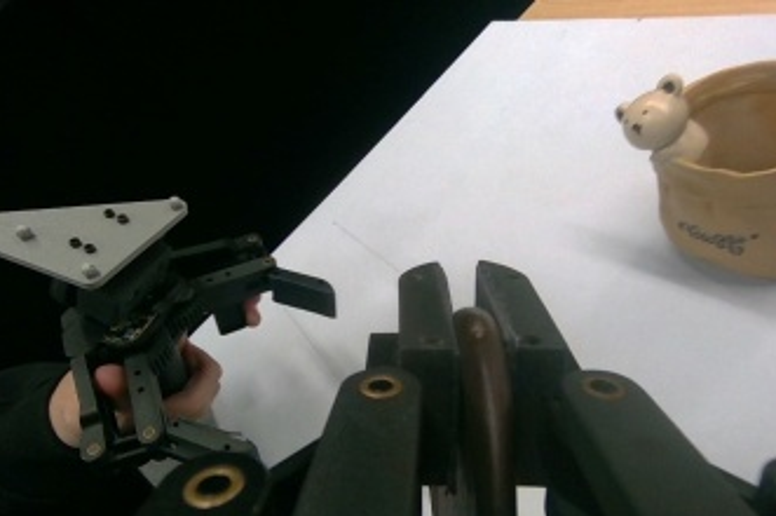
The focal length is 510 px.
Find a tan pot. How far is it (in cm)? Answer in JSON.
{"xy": [767, 177], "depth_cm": 19.7}
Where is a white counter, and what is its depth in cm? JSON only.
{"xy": [526, 177], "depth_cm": 39.9}
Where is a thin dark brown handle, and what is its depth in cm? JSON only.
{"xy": [484, 449], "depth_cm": 7.6}
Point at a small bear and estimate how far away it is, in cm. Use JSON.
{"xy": [657, 113], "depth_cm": 21.8}
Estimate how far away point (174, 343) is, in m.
0.277
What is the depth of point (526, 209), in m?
0.378
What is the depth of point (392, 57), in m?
1.179
